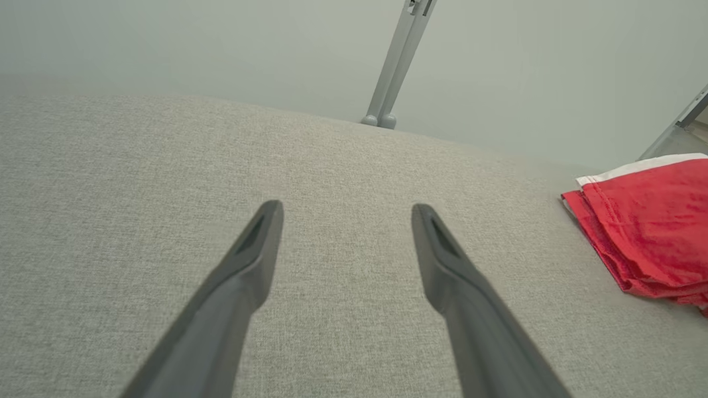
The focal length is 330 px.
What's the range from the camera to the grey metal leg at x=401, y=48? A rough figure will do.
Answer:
roughly 658 millimeters
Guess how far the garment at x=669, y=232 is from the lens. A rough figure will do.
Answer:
roughly 312 millimeters
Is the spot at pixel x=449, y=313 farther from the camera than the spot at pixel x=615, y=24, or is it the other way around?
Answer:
the spot at pixel x=615, y=24
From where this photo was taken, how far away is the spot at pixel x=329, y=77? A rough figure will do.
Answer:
roughly 663 millimeters
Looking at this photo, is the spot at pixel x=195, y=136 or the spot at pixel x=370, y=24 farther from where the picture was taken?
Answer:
the spot at pixel x=370, y=24
